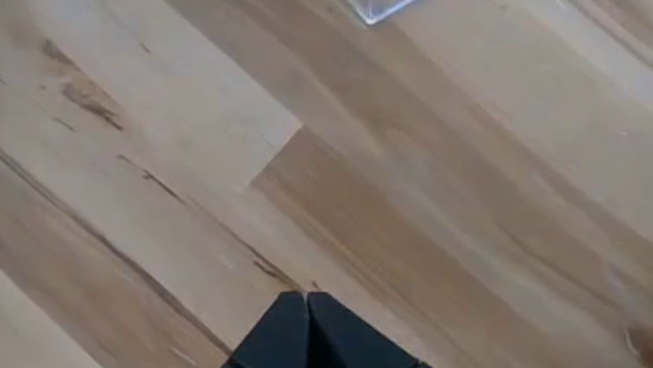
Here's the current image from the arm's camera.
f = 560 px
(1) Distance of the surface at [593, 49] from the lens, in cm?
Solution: 23.0
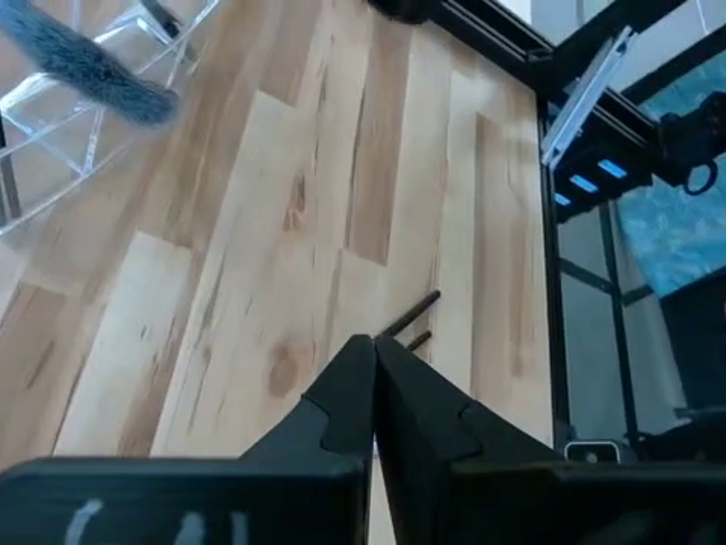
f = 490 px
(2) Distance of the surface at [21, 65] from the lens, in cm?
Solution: 27.4
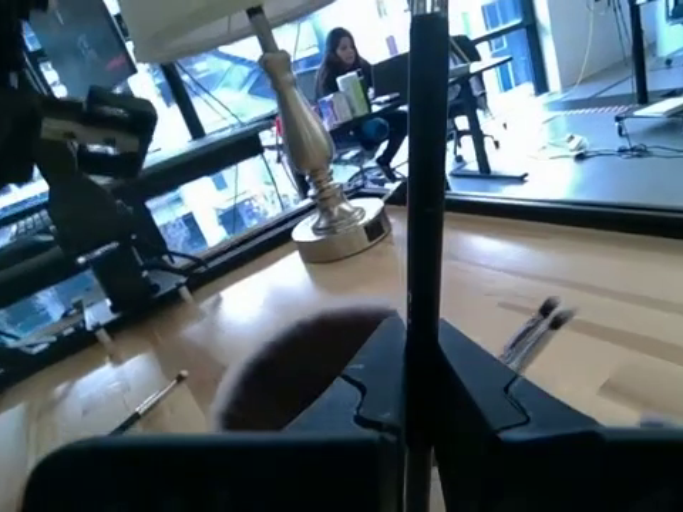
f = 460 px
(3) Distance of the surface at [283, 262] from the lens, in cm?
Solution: 63.0
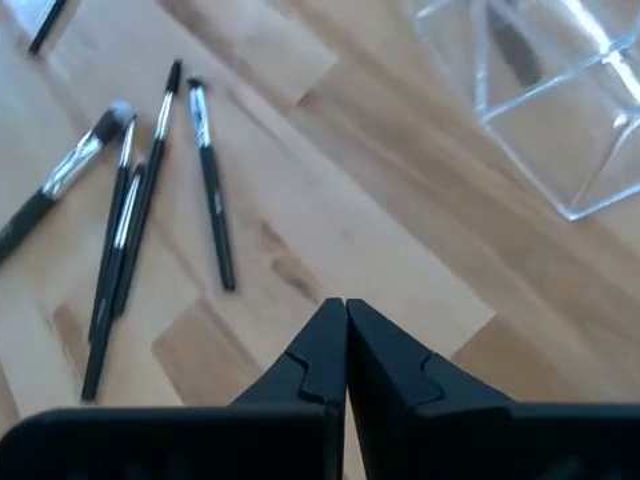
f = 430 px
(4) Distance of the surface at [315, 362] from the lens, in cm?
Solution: 7.1
